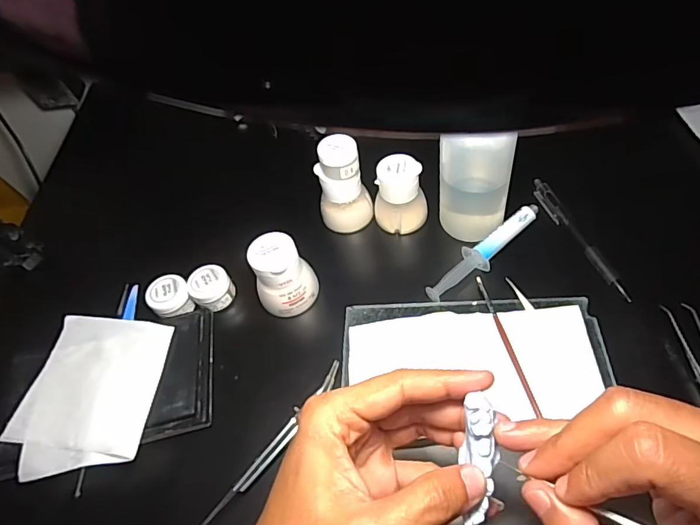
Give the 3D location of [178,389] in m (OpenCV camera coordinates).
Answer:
(-0.124, 0.092, 0.359)

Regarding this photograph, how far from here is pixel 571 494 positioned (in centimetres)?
18.2

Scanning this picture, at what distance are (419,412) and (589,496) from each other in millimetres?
95

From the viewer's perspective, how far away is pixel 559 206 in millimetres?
415

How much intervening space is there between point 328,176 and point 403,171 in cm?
6.7

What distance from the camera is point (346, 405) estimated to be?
9.24 inches

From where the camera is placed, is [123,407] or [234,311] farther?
[234,311]

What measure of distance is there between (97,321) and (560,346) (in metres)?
0.36

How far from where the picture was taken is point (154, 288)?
0.41 metres

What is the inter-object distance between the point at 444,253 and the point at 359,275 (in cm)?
9.3

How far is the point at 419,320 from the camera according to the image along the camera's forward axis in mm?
374

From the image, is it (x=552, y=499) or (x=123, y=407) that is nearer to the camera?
(x=552, y=499)

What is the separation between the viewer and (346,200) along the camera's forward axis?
0.42 m

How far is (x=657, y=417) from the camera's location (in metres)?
0.17

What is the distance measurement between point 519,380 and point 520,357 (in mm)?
18

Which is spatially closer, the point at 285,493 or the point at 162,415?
the point at 285,493

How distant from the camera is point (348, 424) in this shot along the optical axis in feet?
0.76

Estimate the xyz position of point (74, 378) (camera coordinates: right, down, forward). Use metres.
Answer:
(-0.204, 0.086, 0.376)

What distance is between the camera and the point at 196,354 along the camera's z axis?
37.9 cm

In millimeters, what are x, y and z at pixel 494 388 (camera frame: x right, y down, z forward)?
(107, 93, 336)

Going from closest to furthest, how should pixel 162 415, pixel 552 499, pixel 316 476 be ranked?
pixel 552 499, pixel 316 476, pixel 162 415

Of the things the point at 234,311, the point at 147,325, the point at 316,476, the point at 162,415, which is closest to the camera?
the point at 316,476

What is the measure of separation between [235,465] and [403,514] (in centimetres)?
17.7
